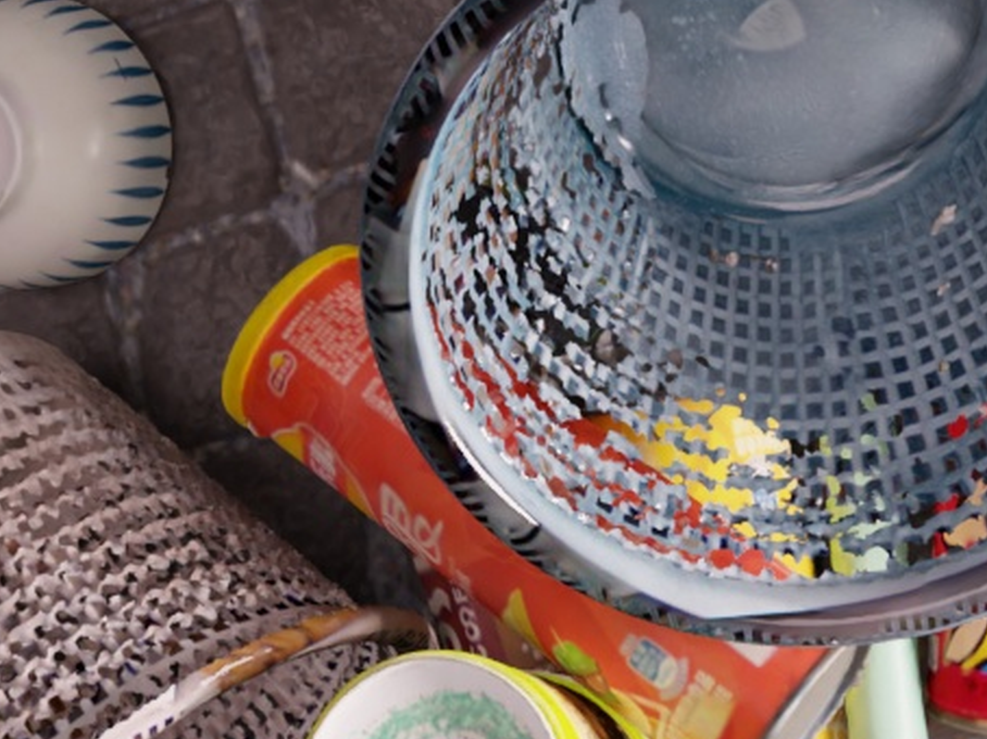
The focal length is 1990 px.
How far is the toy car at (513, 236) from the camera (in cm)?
71.8
